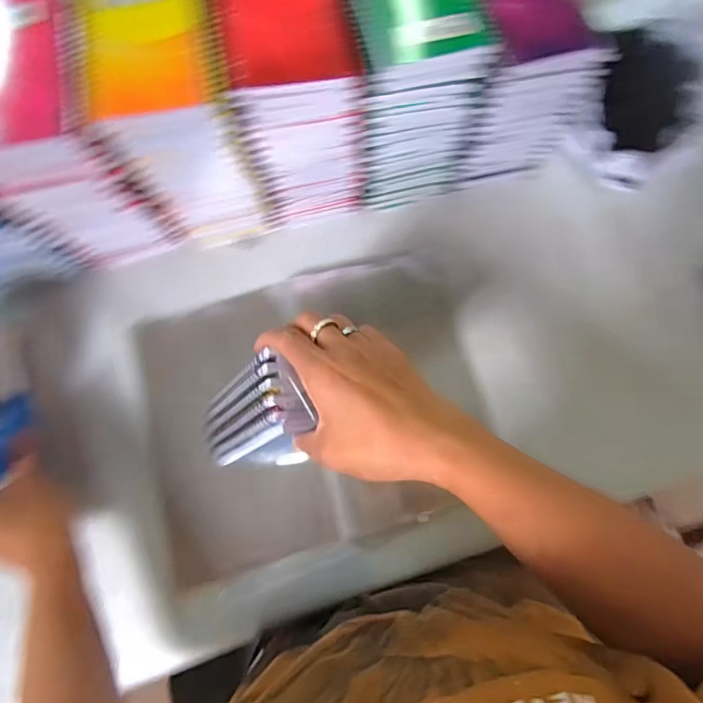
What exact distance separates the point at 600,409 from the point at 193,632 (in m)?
0.433

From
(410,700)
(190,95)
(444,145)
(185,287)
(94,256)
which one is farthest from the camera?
(185,287)

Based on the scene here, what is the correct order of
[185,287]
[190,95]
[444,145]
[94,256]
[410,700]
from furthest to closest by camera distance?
[185,287], [94,256], [444,145], [190,95], [410,700]

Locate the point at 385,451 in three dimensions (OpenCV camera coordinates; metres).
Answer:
(0.019, 0.054, 0.267)

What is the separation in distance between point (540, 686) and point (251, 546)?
0.294 meters

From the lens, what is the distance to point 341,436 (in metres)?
0.279

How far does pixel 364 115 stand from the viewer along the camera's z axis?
374 millimetres

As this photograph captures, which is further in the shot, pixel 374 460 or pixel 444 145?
pixel 444 145

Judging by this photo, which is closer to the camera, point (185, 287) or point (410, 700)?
point (410, 700)

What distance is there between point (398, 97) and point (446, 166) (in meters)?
0.119

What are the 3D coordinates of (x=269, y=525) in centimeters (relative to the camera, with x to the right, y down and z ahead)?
(-7.7, 16.3, 46.6)

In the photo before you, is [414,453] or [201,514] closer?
[414,453]

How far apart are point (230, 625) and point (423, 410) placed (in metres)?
0.302

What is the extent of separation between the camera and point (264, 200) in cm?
46.1

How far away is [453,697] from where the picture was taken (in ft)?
0.773

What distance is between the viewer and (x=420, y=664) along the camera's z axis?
0.900 ft

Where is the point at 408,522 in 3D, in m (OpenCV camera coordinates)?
(0.052, 0.154, 0.445)

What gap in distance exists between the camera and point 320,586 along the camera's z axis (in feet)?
1.470

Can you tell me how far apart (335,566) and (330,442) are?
0.718ft

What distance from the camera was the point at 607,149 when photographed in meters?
0.457

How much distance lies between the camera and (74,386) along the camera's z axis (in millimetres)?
494

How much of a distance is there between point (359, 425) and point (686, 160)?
0.457 meters

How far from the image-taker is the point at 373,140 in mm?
405
